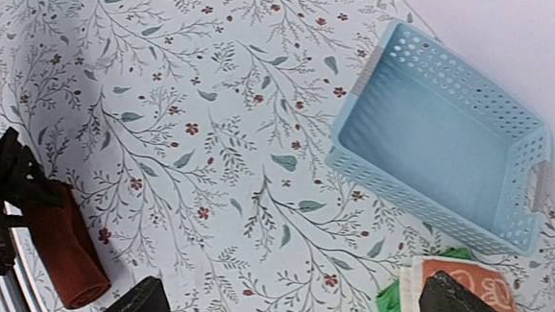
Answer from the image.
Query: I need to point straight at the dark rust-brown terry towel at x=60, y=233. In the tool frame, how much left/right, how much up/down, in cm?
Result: 24 cm to the left, 13 cm down.
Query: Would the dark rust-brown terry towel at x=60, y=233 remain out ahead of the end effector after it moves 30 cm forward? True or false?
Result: False.
